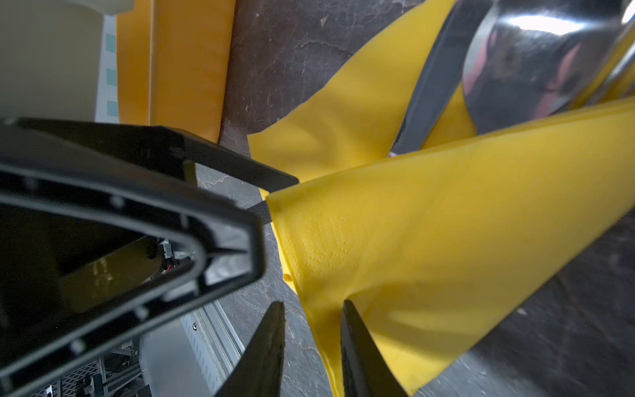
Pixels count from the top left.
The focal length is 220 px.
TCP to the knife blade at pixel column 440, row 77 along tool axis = 4.4 cm
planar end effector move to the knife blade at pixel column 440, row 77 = 5.7 cm right / 8.5 cm up
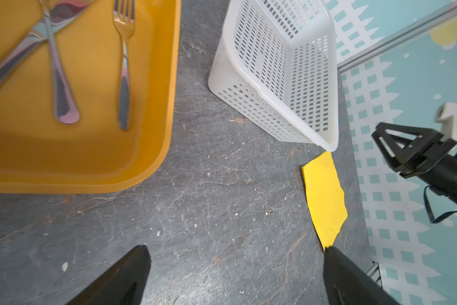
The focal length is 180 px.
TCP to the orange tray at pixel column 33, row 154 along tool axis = 7.9 cm
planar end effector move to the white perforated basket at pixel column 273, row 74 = 9.4 cm right / 5.7 cm up
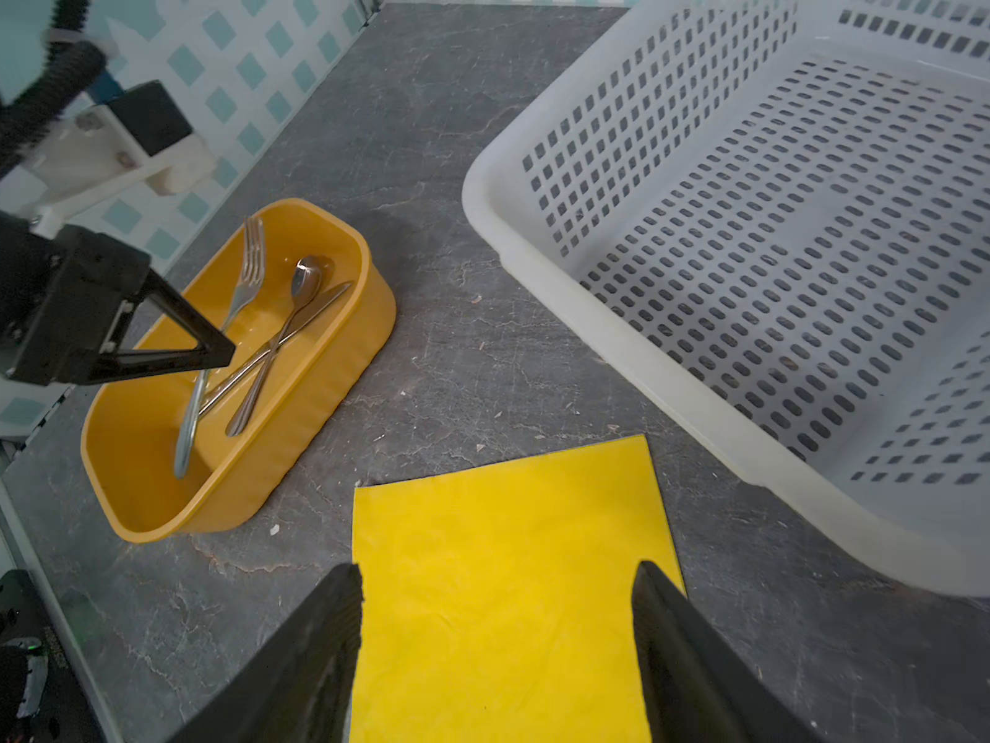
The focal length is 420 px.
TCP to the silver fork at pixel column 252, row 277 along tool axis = 28.0 cm
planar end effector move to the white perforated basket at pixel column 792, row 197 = 20.4 cm right / 5.1 cm up
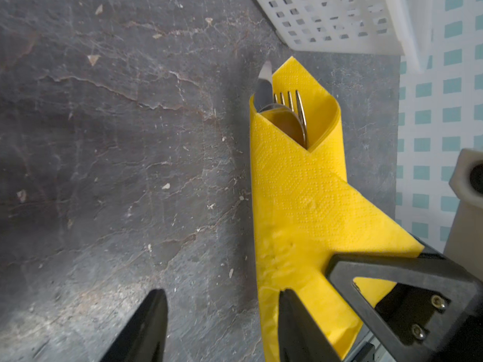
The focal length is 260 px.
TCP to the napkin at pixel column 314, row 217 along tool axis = 6.5 cm
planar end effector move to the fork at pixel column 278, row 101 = 4.5 cm right / 3.8 cm up
